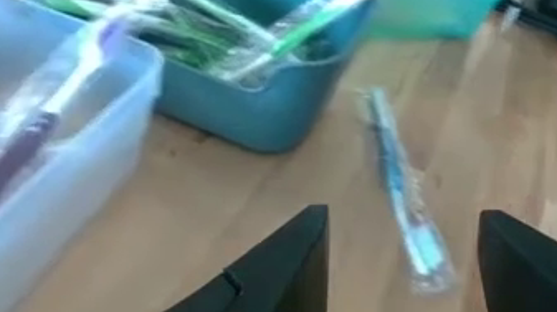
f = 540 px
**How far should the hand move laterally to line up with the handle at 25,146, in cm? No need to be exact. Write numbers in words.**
fifteen centimetres to the left

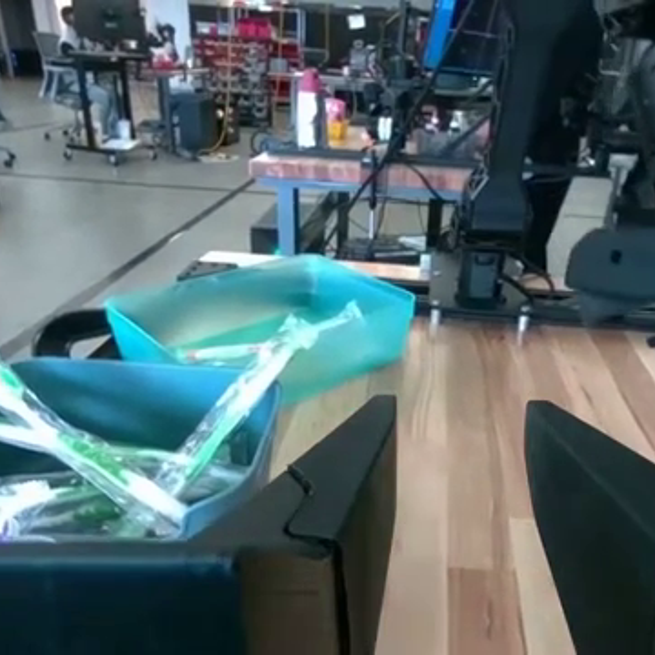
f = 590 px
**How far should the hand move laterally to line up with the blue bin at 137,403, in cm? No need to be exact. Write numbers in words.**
twenty-one centimetres to the left

